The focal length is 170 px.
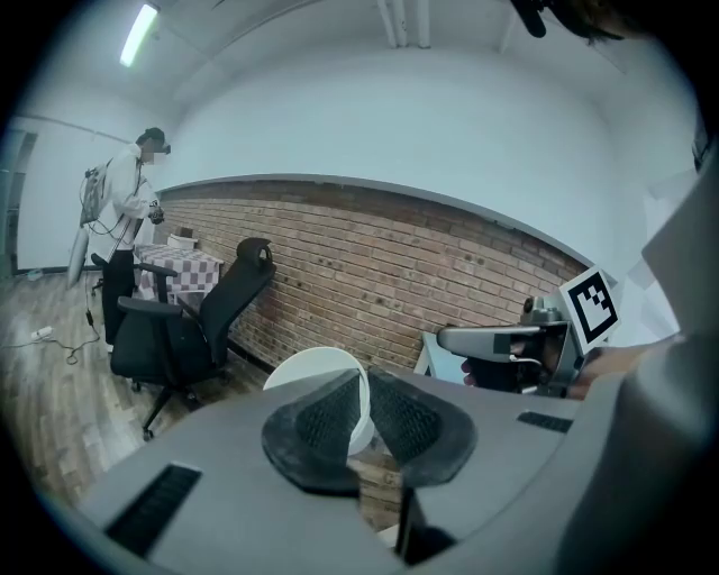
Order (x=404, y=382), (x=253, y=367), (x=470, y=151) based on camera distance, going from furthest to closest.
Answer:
(x=253, y=367)
(x=470, y=151)
(x=404, y=382)

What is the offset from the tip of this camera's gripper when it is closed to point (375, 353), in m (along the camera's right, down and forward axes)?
(0.075, 0.343, 0.834)

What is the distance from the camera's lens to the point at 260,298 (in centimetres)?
111.6

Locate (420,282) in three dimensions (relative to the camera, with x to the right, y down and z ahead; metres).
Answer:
(0.309, -0.014, 0.860)

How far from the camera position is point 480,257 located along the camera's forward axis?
777mm

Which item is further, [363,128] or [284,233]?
[284,233]

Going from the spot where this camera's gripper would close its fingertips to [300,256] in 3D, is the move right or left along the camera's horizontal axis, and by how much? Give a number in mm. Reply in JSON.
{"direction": "left", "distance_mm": 386}

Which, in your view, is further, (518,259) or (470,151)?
(518,259)

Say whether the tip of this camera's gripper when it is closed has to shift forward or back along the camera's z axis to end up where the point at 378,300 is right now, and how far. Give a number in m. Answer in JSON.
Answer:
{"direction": "forward", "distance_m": 0.809}

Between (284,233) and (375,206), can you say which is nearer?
(375,206)

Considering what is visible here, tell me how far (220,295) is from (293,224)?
617 millimetres

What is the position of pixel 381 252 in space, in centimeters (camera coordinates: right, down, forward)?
(10.7, -17.8, 89.7)

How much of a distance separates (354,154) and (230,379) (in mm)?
1641

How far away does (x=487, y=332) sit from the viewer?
0.451ft

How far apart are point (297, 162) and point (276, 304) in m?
0.914

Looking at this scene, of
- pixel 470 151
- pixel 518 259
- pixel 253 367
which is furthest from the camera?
pixel 253 367

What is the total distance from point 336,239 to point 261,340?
0.944 m

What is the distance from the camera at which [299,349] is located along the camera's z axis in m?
1.068

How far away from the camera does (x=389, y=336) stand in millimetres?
919

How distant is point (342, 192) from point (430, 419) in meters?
1.063

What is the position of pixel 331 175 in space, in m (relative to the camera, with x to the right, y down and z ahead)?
(-0.155, -0.575, 0.794)

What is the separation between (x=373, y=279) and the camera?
917mm

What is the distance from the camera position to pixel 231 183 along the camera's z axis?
1.137 meters

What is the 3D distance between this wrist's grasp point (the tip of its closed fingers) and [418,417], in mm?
50

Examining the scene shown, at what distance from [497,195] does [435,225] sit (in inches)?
13.31

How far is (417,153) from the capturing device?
68.3cm

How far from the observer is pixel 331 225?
951 millimetres
